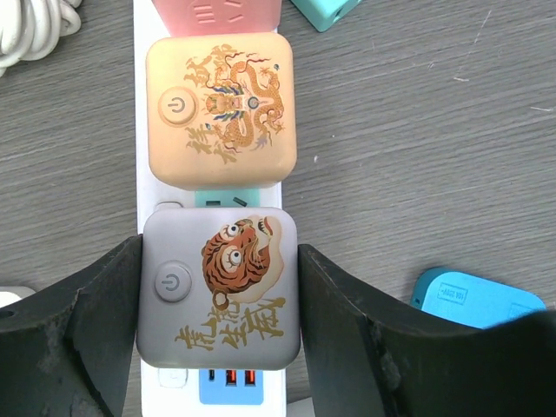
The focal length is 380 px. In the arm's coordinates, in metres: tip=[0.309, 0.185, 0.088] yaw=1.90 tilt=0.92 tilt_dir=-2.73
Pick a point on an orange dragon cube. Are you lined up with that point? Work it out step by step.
Orange dragon cube: pixel (219, 77)
Spot straight below the gripper: (220, 252)
Error right in the picture ~ 0.000 m
Error up in the picture ~ 0.067 m
Picture right, in the arm's axes = (cos(yaw), sin(yaw)) = (cos(1.90), sin(1.90)) = (-0.323, 0.946)
Picture up, in the arm's axes = (-sin(yaw), cos(yaw)) = (-0.946, -0.323)
Move = error right * picture right + error up * picture up = 0.000 * (-0.323, 0.946) + 0.067 * (-0.946, -0.323) = (-0.063, -0.022) m
New position = tip + move = (0.309, 0.185) + (-0.063, -0.022) = (0.246, 0.163) m
Distance to move = sqrt((-0.063)**2 + (-0.022)**2) = 0.067 m
Lined up (within 0.02 m)? 0.067 >= 0.02, so no
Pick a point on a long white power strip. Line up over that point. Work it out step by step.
Long white power strip: pixel (170, 386)
Spot straight below the gripper: (220, 252)
Error right in the picture ~ -0.033 m
Error up in the picture ~ -0.076 m
Picture right, in the arm's axes = (cos(yaw), sin(yaw)) = (cos(1.90), sin(1.90)) = (-0.323, 0.946)
Picture up, in the arm's axes = (-sin(yaw), cos(yaw)) = (-0.946, -0.323)
Move = error right * picture right + error up * picture up = -0.033 * (-0.323, 0.946) + (-0.076) * (-0.946, -0.323) = (0.083, -0.007) m
New position = tip + move = (0.309, 0.185) + (0.083, -0.007) = (0.392, 0.178) m
Distance to move = sqrt(0.083**2 + (-0.007)**2) = 0.083 m
Lined up already (within 0.02 m)? 0.083 >= 0.02, so no
